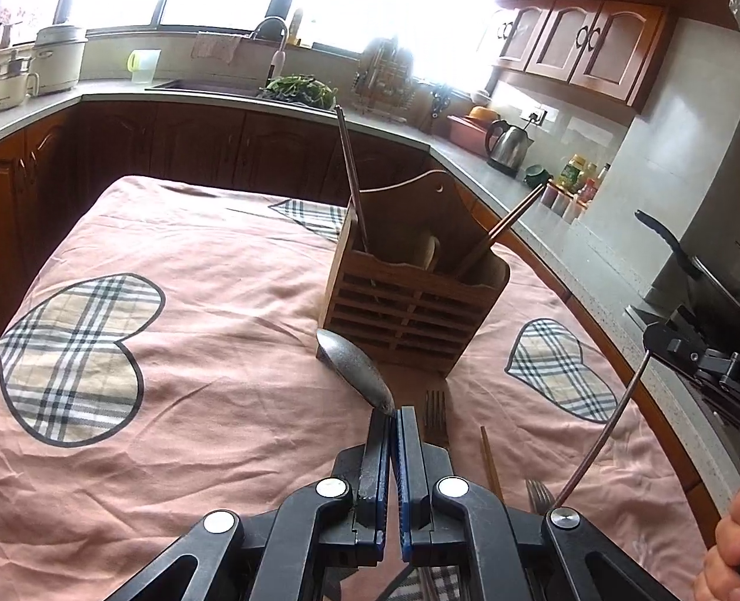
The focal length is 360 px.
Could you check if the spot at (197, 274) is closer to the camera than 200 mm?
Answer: No
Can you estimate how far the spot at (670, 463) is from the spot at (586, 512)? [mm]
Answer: The distance is about 237 mm.
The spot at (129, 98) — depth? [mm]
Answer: 956 mm.
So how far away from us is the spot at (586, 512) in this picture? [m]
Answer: 0.260 m or so.
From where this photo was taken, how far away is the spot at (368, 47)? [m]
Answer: The spot at (368, 47) sits about 1.401 m away.
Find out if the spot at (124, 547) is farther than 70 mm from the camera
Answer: Yes
